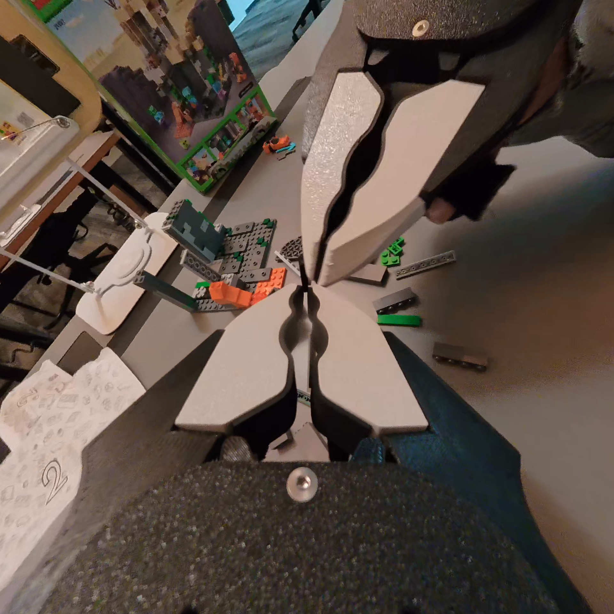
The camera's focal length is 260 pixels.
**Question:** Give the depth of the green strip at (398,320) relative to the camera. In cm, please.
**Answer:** The depth of the green strip at (398,320) is 20 centimeters.

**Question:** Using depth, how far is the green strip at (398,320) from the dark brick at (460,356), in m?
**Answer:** The real-world distance between the green strip at (398,320) and the dark brick at (460,356) is approximately 0.05 meters.

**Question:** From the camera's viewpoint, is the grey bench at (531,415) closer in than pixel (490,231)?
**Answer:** Yes

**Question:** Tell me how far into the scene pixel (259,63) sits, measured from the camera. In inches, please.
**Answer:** In camera coordinates, pixel (259,63) has a depth of 120 inches.

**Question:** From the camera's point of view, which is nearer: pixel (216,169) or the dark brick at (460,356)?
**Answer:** Between the dark brick at (460,356) and pixel (216,169), the nearer to the camera turns out to be the dark brick at (460,356).

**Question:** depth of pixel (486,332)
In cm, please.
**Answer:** Pixel (486,332) is at a depth of 18 centimeters.

